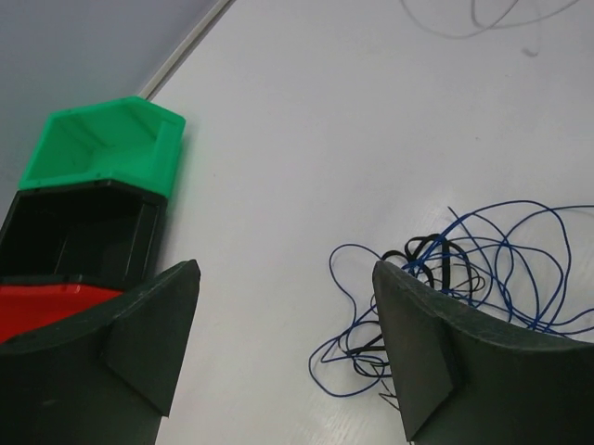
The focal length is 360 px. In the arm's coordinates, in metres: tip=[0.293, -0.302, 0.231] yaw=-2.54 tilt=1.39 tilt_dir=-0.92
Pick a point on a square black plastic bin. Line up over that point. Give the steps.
Square black plastic bin: at (91, 234)
Going straight down, the gripper lands at: (361, 350)
Offset right in the picture ≈ -0.344 m
Offset up in the picture ≈ 0.166 m
Picture right, in the arm's axes = (cos(yaw), sin(yaw)) = (cos(-2.54), sin(-2.54)) = (-0.824, -0.566)
Picture up, in the arm's axes = (-sin(yaw), cos(yaw)) = (0.566, -0.824)
Move = offset right * picture right + offset up * picture up = -0.344 * (-0.824, -0.566) + 0.166 * (0.566, -0.824) = (0.377, 0.058) m
Goal = tip + move = (0.293, -0.302) + (0.377, 0.058) = (0.670, -0.244) m
Distance to move = sqrt(0.377^2 + 0.058^2) = 0.381 m
Lined up before the move (within 0.02 m)? 0.381 >= 0.02, so no
